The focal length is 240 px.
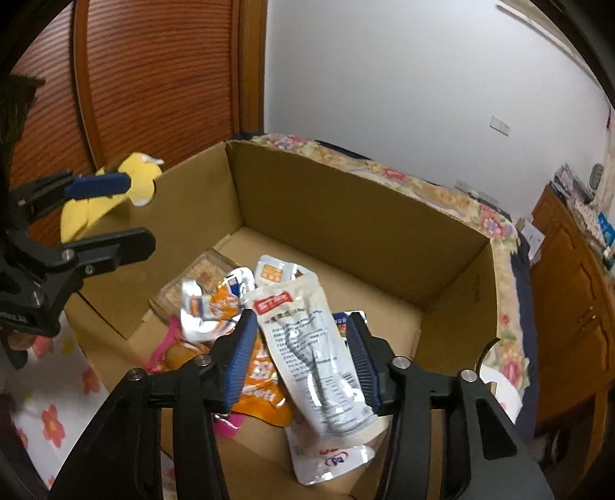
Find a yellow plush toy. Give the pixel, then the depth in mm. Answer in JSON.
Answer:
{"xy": [142, 178], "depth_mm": 505}

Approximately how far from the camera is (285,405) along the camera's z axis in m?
0.17

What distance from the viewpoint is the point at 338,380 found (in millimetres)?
166

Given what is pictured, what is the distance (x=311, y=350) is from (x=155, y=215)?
192 millimetres

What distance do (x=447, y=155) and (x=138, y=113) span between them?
188.1 cm

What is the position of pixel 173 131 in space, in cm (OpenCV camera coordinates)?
(-48.7, -47.0, 71.8)

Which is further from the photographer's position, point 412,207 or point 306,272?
point 306,272

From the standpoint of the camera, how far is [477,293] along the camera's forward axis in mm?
147

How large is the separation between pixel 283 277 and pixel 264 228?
0.09 m

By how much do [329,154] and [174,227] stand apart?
1027mm

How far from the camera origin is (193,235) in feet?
0.83

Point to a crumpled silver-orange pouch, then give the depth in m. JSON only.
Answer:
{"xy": [200, 308], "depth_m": 0.205}

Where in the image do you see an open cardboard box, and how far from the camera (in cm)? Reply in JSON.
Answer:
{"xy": [346, 215], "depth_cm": 23.2}

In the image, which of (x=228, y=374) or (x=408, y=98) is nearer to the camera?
(x=228, y=374)

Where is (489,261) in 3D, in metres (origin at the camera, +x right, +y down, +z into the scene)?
(0.153, 0.005, 0.147)

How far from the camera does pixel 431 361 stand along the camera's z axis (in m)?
0.17

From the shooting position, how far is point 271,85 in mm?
1691

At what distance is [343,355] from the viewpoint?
0.19 m

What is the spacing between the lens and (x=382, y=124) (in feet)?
5.03

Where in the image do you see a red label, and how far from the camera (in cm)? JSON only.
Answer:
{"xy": [273, 302], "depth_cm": 21.7}
